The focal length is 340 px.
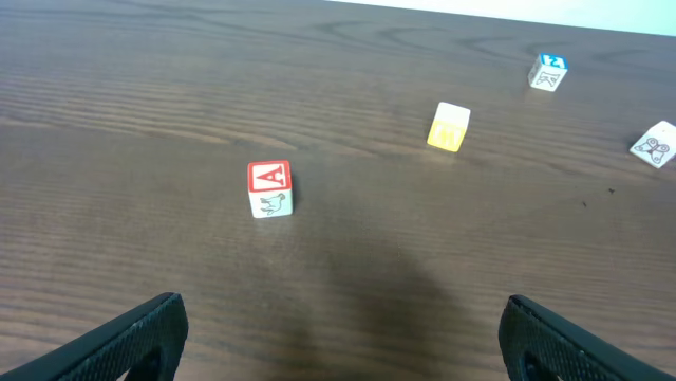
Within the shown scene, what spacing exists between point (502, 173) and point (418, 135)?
0.08 metres

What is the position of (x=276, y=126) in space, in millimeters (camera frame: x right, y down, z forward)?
(-62, -62, 330)

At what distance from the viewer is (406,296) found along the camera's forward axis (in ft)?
0.75

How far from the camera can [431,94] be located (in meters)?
0.39

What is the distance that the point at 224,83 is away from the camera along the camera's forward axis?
371 mm

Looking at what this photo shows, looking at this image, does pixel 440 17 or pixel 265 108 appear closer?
pixel 265 108

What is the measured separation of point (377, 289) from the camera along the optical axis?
0.23 metres

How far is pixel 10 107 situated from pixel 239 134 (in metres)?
0.22

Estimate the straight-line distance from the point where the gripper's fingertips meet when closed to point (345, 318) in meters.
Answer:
0.13

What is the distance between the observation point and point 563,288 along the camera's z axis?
0.794 ft

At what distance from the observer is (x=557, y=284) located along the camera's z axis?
243 mm

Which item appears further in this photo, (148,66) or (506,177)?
(148,66)

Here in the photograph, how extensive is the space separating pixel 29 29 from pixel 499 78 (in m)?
0.58

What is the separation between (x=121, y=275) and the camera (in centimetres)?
22.2

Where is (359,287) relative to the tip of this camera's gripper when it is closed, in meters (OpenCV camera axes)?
(0.014, 0.031, 0.135)

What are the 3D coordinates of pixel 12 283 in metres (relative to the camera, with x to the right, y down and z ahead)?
(-0.207, 0.058, 0.214)

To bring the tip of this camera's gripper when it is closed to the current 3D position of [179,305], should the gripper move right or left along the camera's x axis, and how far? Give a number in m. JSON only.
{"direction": "left", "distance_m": 0.043}

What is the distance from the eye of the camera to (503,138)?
34.7 cm

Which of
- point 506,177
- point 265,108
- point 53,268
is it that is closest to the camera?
point 53,268

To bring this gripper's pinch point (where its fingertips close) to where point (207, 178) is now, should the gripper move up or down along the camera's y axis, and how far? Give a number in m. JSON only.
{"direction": "up", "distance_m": 0.044}

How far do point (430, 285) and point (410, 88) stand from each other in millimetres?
240

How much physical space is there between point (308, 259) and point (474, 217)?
0.454ft

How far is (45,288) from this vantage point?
0.21 meters

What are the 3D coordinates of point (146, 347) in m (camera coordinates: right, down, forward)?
(-0.044, 0.036, 0.077)

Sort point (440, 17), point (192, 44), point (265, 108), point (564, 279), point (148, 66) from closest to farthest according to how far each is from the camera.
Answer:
point (564, 279)
point (265, 108)
point (148, 66)
point (192, 44)
point (440, 17)

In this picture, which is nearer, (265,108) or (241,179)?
(241,179)

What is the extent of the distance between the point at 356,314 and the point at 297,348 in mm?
42
